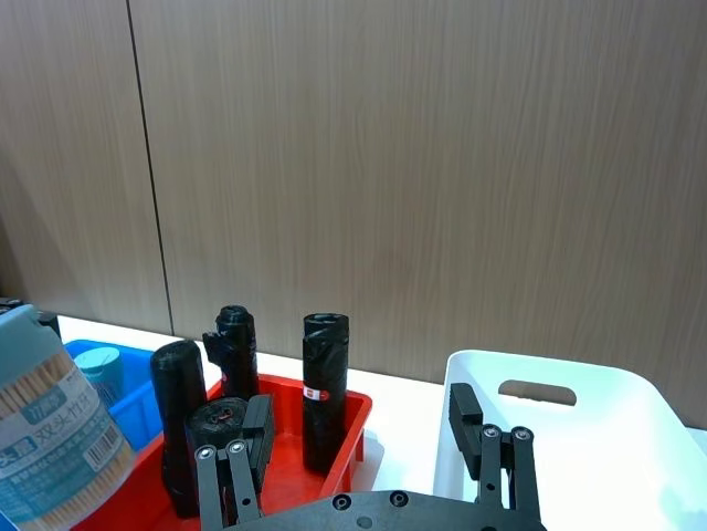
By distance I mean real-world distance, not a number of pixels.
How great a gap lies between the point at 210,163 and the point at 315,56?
213mm

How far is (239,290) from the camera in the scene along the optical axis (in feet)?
2.22

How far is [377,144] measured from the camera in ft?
1.79

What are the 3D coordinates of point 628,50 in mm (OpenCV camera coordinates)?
(282, -219, 438)

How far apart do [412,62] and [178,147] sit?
35.5cm

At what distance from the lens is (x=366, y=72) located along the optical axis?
52.5 centimetres

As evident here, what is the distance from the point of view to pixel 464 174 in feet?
1.72

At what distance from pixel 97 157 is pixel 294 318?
0.40 metres

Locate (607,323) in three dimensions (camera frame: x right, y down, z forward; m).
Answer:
(0.310, 0.070, 0.523)

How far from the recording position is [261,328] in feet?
2.25

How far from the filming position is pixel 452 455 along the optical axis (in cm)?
44.3

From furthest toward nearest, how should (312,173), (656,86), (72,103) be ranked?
(72,103) > (312,173) > (656,86)

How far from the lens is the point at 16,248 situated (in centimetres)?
79.3

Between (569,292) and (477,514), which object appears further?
(569,292)

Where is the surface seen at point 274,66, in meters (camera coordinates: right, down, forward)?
(-0.099, -0.256, 0.557)

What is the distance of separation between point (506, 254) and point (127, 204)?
22.67 inches

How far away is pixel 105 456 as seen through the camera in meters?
0.18

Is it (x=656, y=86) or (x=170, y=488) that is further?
(x=656, y=86)

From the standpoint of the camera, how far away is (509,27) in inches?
18.31

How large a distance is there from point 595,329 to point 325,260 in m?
0.36

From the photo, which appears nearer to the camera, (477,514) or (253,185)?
(477,514)

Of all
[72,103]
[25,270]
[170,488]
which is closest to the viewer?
[170,488]

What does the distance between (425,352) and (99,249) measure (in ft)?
1.86
